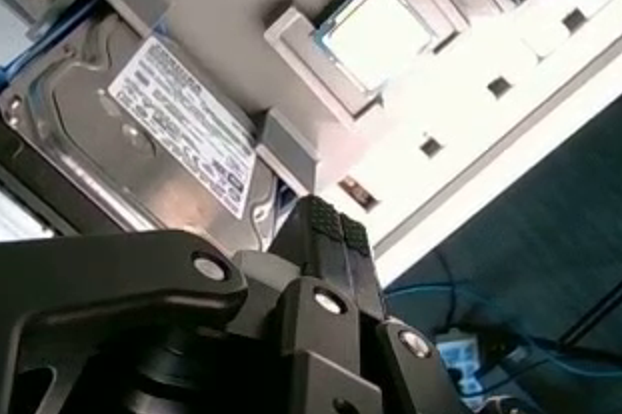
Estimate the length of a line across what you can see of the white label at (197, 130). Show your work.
Physical size ≈ 6.1 cm
Edges: (130, 63), (249, 182)
Size in pixels = sqrt((249 - 130)^2 + (182 - 63)^2) = 168 px
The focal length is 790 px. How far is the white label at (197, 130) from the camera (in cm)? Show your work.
Depth = focal length * physical size / size in pixels = 790 * 6.1 / 168 = 28.7 cm
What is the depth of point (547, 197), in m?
1.25
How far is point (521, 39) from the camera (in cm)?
33.7
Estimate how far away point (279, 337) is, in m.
0.11
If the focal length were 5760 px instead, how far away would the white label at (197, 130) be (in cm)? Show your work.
Depth = focal length * physical size / size in pixels = 5760 * 6.1 / 168 = 209.1 cm
